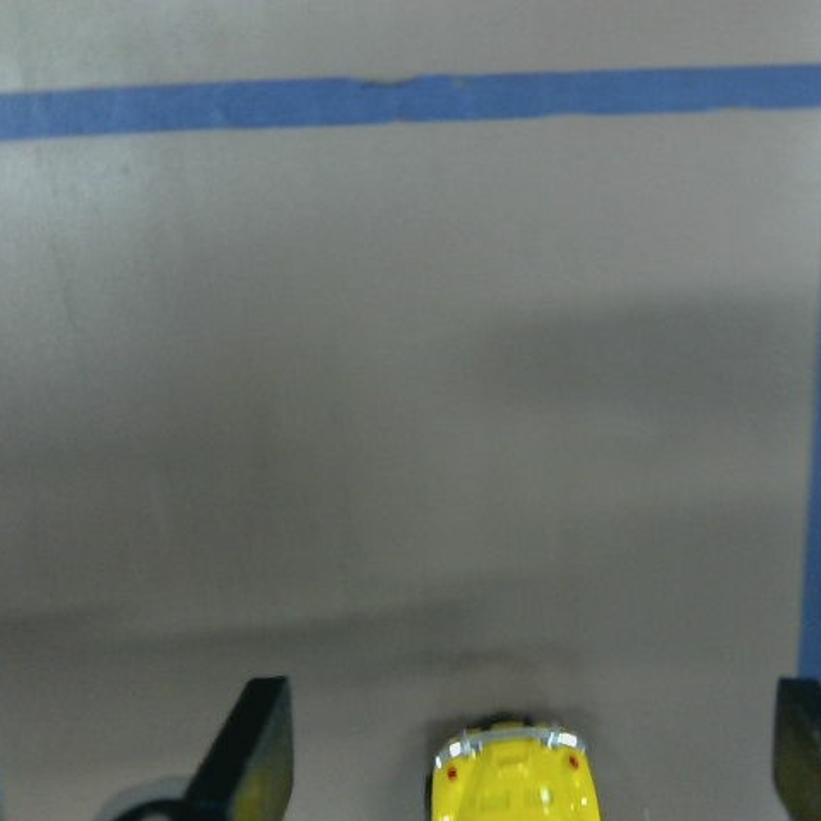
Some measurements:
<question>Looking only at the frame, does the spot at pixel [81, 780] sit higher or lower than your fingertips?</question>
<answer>Lower.</answer>
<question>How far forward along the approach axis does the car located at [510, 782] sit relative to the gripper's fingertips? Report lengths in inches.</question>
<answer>1.5in.</answer>
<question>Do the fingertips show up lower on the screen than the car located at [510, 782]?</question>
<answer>No.</answer>
